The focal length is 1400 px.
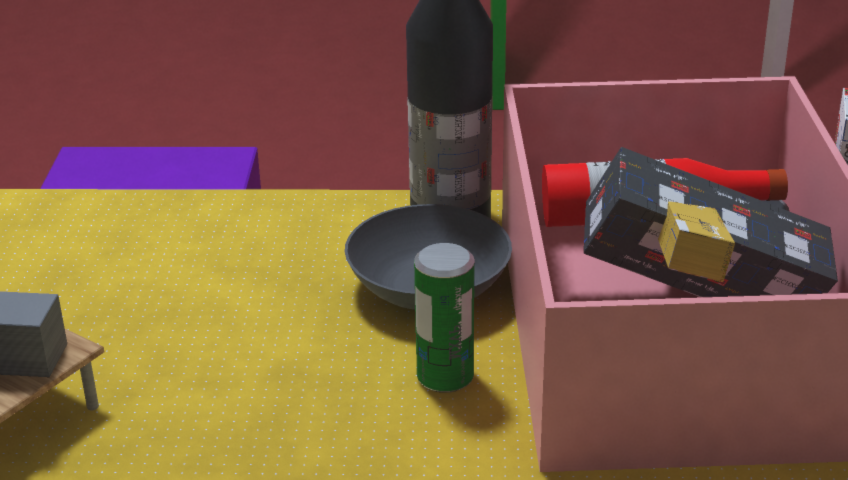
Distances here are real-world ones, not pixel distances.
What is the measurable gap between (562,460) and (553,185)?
275 mm

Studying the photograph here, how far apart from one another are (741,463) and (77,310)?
0.66 m

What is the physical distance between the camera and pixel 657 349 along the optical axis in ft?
3.69

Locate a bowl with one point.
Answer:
[413,230]

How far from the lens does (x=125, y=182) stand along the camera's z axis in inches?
110.64

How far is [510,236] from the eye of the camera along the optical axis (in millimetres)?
1418

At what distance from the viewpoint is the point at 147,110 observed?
3.68 meters

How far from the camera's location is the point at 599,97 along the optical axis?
1440mm

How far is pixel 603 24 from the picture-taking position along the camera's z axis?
13.466 feet

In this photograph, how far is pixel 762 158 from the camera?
1.49 metres

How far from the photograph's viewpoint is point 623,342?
111.9 centimetres

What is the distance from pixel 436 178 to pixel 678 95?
0.26m

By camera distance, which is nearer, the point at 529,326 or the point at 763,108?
the point at 529,326

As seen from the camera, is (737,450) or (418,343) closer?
(737,450)

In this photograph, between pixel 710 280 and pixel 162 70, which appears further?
pixel 162 70

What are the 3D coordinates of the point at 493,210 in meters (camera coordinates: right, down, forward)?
(0.077, -0.033, 1.555)

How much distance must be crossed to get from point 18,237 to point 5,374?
13.47 inches

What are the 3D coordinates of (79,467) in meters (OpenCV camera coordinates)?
(-0.296, 0.196, 1.203)
